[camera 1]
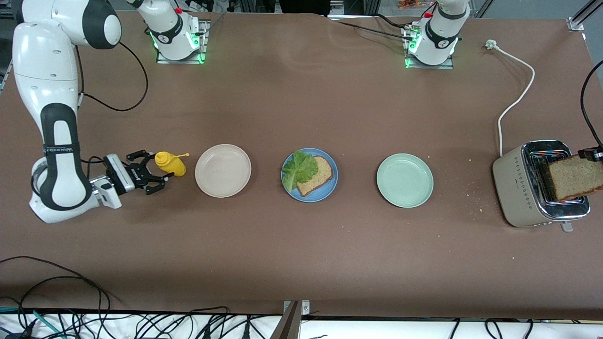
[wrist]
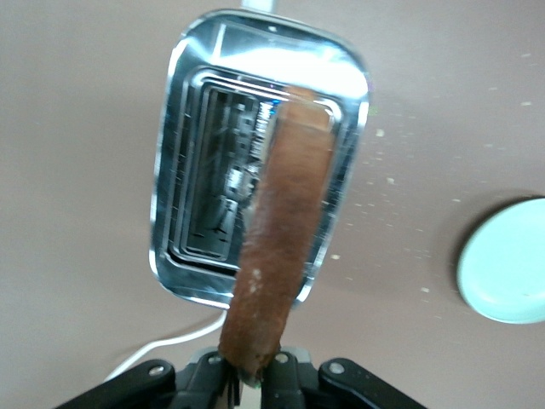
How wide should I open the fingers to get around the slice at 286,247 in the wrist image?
1.8 cm
